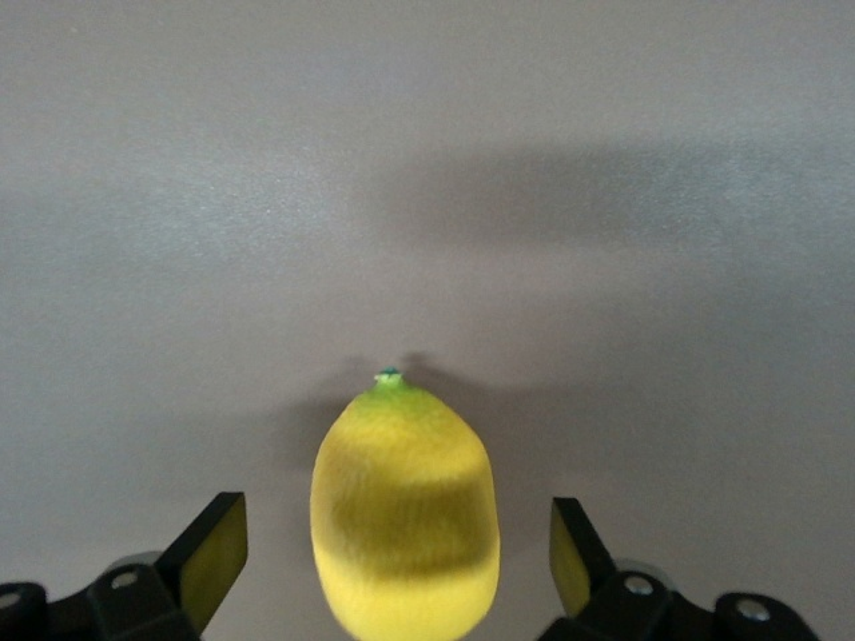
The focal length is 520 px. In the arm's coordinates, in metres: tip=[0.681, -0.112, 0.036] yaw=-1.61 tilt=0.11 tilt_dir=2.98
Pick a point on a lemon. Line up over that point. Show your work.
Lemon: at (405, 524)
Going straight down, the gripper lands at: (399, 521)
Offset right in the picture ~ 0.004 m
Offset up in the picture ~ 0.010 m
Picture right, in the arm's axes = (cos(yaw), sin(yaw)) = (cos(-1.61), sin(-1.61)) = (-0.039, -0.999)
Picture up, in the arm's axes = (-sin(yaw), cos(yaw)) = (0.999, -0.039)
Move = offset right * picture right + offset up * picture up = 0.004 * (-0.039, -0.999) + 0.010 * (0.999, -0.039) = (0.010, -0.004) m
New position = tip + move = (0.681, -0.112) + (0.010, -0.004) = (0.691, -0.116) m
Distance to move = sqrt(0.010**2 + (-0.004)**2) = 0.011 m
Lined up before moving (within 0.02 m)? 0.011 < 0.02, so yes
